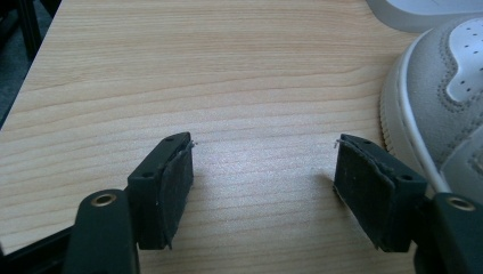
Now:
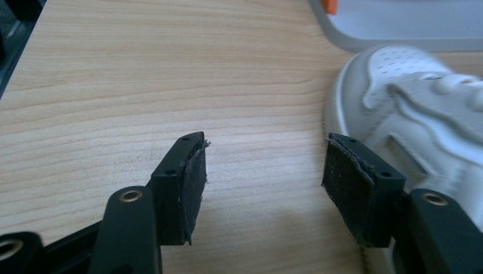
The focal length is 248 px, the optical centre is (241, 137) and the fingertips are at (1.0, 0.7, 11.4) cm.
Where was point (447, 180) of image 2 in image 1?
out of view
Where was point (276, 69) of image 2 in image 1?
[316, 56]
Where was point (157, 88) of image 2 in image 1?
[179, 83]
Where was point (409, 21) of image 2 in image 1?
out of view
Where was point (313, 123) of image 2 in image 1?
[366, 122]
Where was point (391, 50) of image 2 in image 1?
[479, 24]
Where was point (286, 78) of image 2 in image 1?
[329, 66]
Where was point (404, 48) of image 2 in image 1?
out of view
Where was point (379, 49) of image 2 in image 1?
[461, 23]
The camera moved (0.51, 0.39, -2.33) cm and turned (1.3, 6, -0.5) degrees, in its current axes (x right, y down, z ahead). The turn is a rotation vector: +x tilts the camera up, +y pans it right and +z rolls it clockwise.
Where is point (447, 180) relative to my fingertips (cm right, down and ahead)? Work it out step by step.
Match in image 1: out of view, so can't triangulate
Depth by eye ~ 7.8 cm
Right of the camera = (x - centre x) * depth / focal length = (447 - 241) * 7.8 / 248 = 6.5 cm
Down from the camera = (y - centre y) * depth / focal length = (180 - 137) * 7.8 / 248 = 1.4 cm
From the fingertips = (right, down, depth) - fingertips = (6.5, 1.4, 7.8) - (1.0, 0.7, 11.4) = (5.5, 0.7, -3.6) cm
Between the fingers? no
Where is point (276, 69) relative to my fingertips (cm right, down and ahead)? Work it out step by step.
Match in image 1: (316, 56)
Lens distortion: small
Without the rotation = (316, 56) rotated by (-1.3, -6, 0.5) degrees = (289, 65)
Parallax in x = 289 - 276 = 13 px
Pixels from centre = 289 - 241 = 48 px
Depth = (focal length * move right - pixels from centre * move ahead) / parallax = (248 * 0.51 - 48 * (-2.33)) / 13 = (126.48 - (-111.84)) / 13 = 238.32 / 13 = 18.3 cm
Right of the camera = (x - centre x) * depth / focal length = (276 - 241) * 18.3 / 248 = 2.6 cm
Down from the camera = (y - centre y) * depth / focal length = (69 - 137) * 18.3 / 248 = -5.0 cm
From the fingertips = (right, down, depth) - fingertips = (2.6, -5.0, 18.3) - (1.0, 0.7, 11.4) = (1.6, -5.7, 6.9) cm
Between the fingers? no
